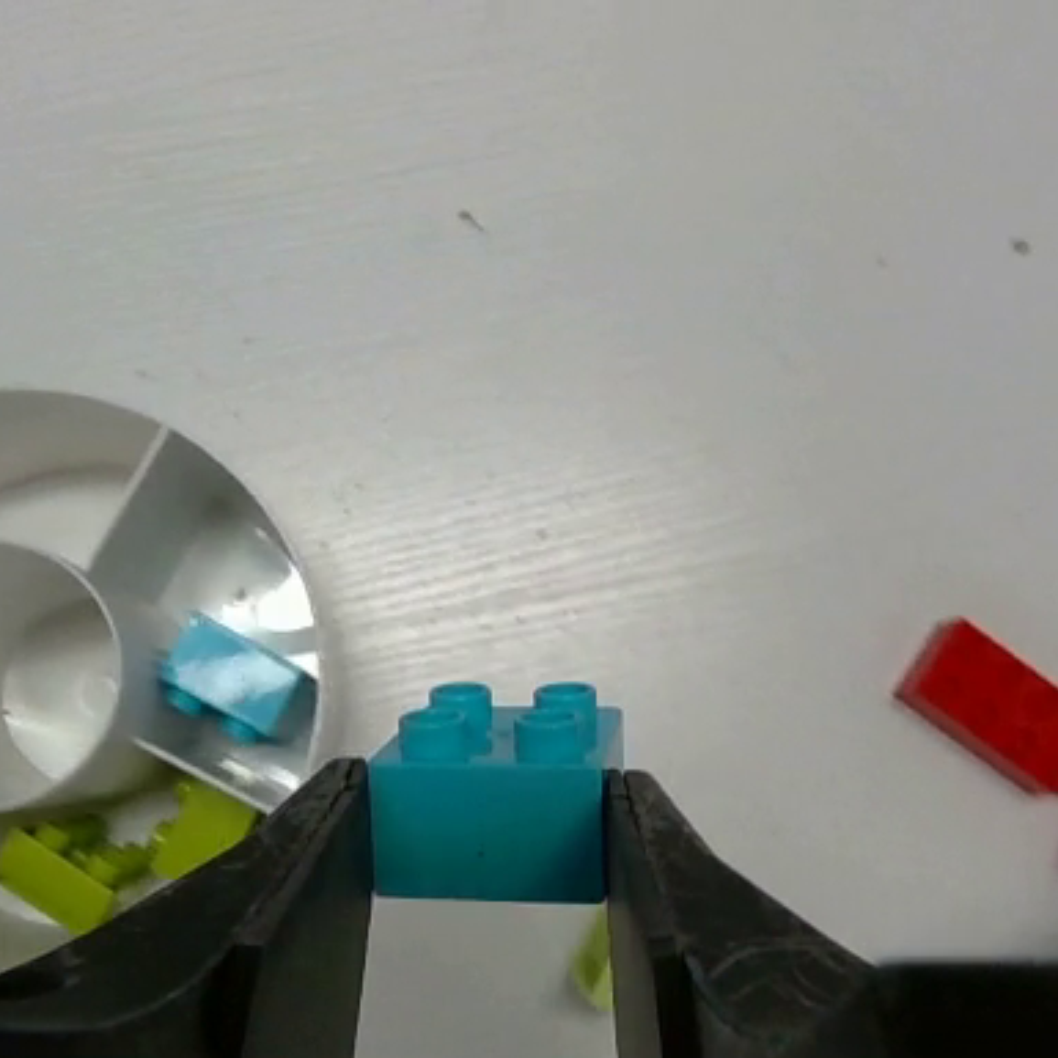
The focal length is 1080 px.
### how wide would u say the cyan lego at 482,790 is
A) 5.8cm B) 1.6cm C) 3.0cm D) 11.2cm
C) 3.0cm

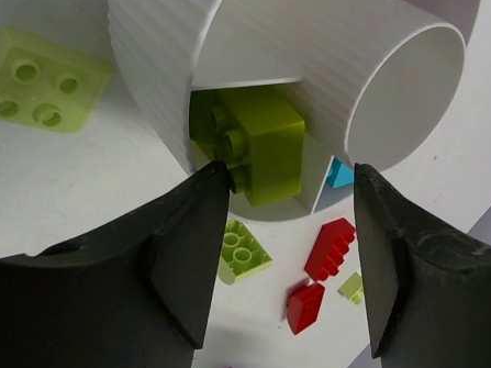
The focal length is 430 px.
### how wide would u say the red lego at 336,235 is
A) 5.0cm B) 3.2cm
B) 3.2cm

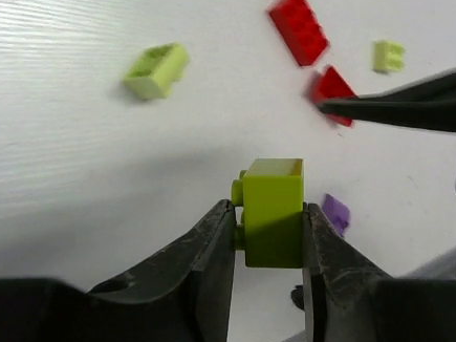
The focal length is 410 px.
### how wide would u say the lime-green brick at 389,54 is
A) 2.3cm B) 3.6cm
B) 3.6cm

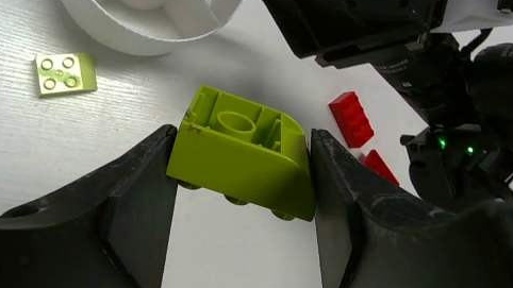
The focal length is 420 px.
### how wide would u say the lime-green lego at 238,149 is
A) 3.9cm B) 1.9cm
A) 3.9cm

